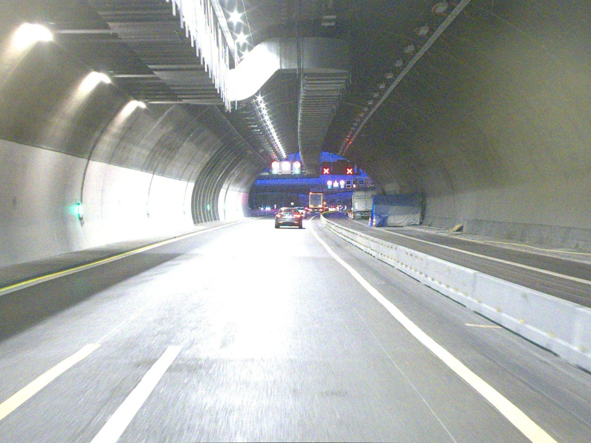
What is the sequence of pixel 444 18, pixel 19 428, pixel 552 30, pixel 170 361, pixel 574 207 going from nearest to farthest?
1. pixel 19 428
2. pixel 170 361
3. pixel 552 30
4. pixel 444 18
5. pixel 574 207

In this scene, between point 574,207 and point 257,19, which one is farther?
point 574,207

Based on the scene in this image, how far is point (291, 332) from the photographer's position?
51.3 feet

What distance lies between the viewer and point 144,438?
8.38 meters

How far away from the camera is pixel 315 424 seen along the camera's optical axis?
29.4 feet

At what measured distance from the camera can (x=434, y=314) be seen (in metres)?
18.1

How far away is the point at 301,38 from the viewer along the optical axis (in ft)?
161

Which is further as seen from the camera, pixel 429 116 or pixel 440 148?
pixel 440 148

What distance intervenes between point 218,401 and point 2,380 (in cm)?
244

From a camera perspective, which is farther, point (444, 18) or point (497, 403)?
point (444, 18)

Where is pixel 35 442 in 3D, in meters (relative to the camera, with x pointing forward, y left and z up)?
(8.16, 1.68, -1.42)

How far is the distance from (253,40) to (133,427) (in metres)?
36.7

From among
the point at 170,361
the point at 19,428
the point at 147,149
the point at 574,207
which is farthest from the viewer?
the point at 147,149

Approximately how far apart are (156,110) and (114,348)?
1331 inches

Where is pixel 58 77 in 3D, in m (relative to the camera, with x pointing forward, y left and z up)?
(30.08, 5.64, 3.41)

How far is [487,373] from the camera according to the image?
1184 cm

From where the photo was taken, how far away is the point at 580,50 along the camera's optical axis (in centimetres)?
3495

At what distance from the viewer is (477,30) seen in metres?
40.5

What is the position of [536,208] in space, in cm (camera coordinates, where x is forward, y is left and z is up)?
(5295, -1005, 56)

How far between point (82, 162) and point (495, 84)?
16.7 metres

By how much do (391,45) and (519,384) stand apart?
40.3 m

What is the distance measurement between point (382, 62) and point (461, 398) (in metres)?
47.4

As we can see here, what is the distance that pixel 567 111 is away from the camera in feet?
137
